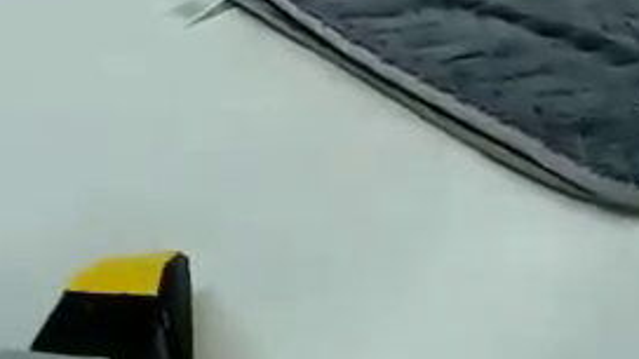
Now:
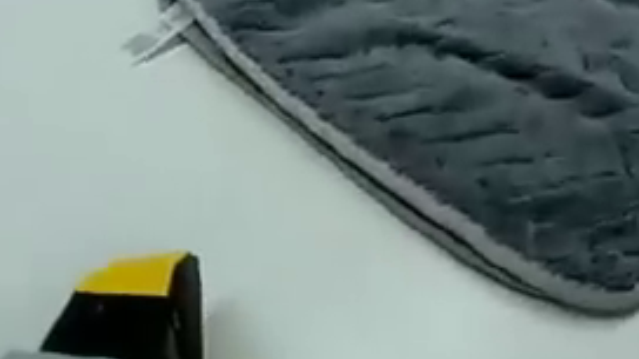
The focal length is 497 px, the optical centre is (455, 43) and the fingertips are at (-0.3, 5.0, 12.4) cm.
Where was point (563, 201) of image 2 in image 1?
[603, 123]
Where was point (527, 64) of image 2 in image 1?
[558, 25]
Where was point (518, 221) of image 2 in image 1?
[569, 136]
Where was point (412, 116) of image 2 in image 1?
[468, 59]
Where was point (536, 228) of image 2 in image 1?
[584, 141]
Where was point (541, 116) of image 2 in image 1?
[575, 63]
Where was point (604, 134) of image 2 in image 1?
[627, 78]
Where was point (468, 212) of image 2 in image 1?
[527, 130]
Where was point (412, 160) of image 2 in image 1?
[474, 93]
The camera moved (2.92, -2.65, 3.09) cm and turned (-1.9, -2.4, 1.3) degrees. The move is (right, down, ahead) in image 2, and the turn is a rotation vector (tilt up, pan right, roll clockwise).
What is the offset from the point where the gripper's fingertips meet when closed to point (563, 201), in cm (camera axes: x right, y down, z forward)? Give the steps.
Match in image 1: (603, 123)
Lens distortion: small
Corrected for the turn = (603, 123) rotated by (1.9, 2.4, -1.3) degrees = (627, 104)
Parallax in y = 104 - 201 = -97 px
Pixels from centre = 104 - 43 = 61 px
Depth = (focal length * move down - pixels from centre * move ahead) / parallax = (497 * (-2.65) - 61 * 3.09) / (-97) = (-1317.05 - 188.49) / (-97) = -1505.54 / (-97) = 15.5 cm
Right of the camera ~ 3.6 cm
Down from the camera ~ 5.3 cm
From the fingertips = (right, down, depth) - fingertips = (3.6, 5.3, 15.5) - (-0.3, 5.0, 12.4) = (3.9, 0.3, 3.1) cm
If I closed now, would that point be between the fingertips? no
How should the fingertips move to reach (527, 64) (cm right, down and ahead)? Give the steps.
Match in image 1: (558, 25)
Lens distortion: small
Corrected for the turn = (558, 25) rotated by (1.9, 2.4, -1.3) degrees = (579, 6)
Parallax in y = 6 - 64 = -58 px
Pixels from centre = 6 - 43 = -37 px
Depth = (focal length * move down - pixels from centre * move ahead) / parallax = (497 * (-2.65) - (-37) * 3.09) / (-58) = (-1317.05 - (-114.33)) / (-58) = -1202.72 / (-58) = 20.7 cm
Right of the camera = (x - centre x) * depth / focal length = (527 - 455) * 20.7 / 497 = 3.0 cm
Down from the camera = (y - centre y) * depth / focal length = (64 - 43) * 20.7 / 497 = 0.9 cm
From the fingertips = (right, down, depth) - fingertips = (3.0, 0.9, 20.7) - (-0.3, 5.0, 12.4) = (3.3, -4.1, 8.3) cm
If I closed now, would that point be between the fingertips? no
